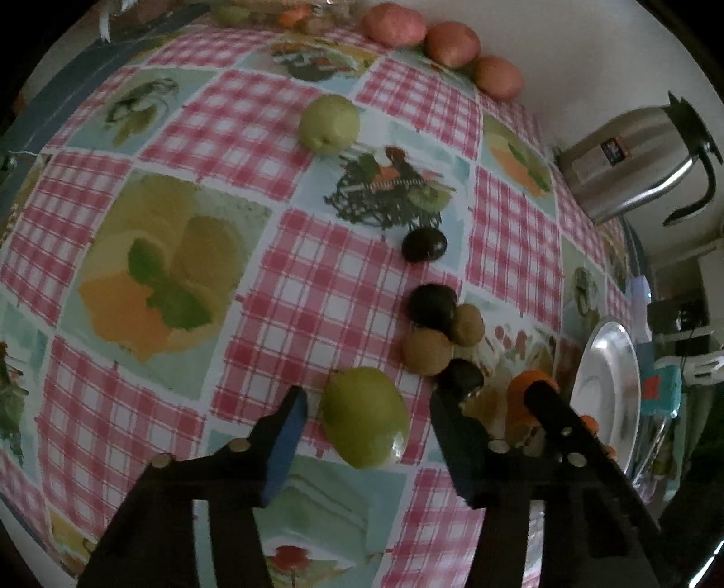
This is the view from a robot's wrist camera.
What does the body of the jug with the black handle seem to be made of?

Shiny metal

Is the surface at (297,410) farther from the camera than the surface at (593,369)? (Y/N)

N

What's the distance to the surface at (151,386) from the camera position? I need it in cm. Roughly is fine. Number only.

11

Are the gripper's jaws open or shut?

The gripper's jaws are open.

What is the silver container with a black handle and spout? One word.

Jug

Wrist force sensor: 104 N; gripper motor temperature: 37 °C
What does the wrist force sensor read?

The wrist force sensor reads 104 N.

Which of these two is further from the camera: the surface at (428,143), the surface at (307,219)?

surface at (428,143)

What's the range from the camera to the green pear-like fruit seen at (364,419)? I need it in cm. Roughly is fine. Number only.

11

